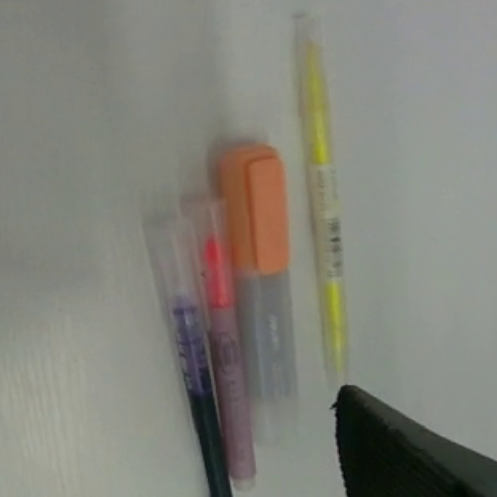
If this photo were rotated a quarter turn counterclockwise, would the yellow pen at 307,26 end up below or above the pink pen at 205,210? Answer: above
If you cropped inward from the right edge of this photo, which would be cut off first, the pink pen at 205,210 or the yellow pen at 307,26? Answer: the yellow pen
